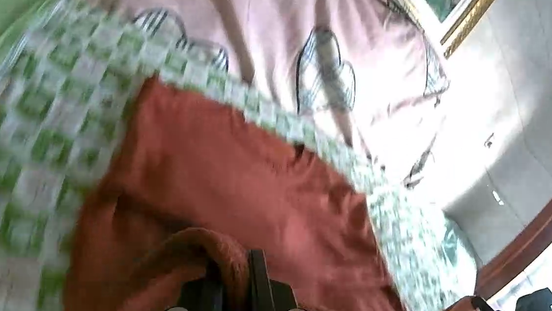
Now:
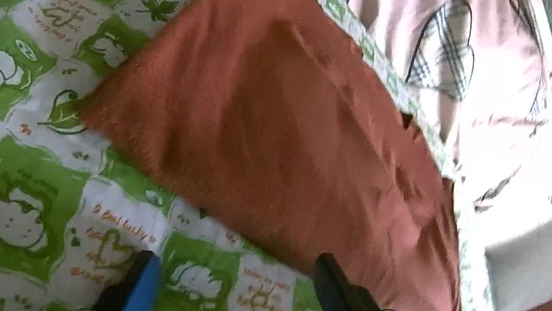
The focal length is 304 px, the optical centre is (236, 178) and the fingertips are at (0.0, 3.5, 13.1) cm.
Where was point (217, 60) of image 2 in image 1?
[132, 185]
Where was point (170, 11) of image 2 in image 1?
[96, 158]
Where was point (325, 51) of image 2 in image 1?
[214, 128]
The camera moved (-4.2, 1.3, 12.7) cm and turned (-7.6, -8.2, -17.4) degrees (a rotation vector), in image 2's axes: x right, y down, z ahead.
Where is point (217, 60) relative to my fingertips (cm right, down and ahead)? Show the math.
In image 1: (132, 185)
Lens distortion: too large to triangulate
Depth by eye ≈ 17.2 cm
Right of the camera ≈ -1.1 cm
Down from the camera ≈ -7.0 cm
Offset = (right, down, depth) - fingertips = (-1.1, -7.0, 17.2) - (0.0, 3.5, 13.1) = (-1.1, -10.5, 4.1) cm
Would the fingertips close on that exact spot? no
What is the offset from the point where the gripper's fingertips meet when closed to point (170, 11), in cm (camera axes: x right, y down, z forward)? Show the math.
In image 1: (96, 158)
Lens distortion: too large to triangulate
Depth by eye ≈ 17.7 cm
Right of the camera ≈ -4.4 cm
Down from the camera ≈ -11.1 cm
Offset = (right, down, depth) - fingertips = (-4.4, -11.1, 17.7) - (0.0, 3.5, 13.1) = (-4.4, -14.6, 4.6) cm
Would the fingertips close on that exact spot? no
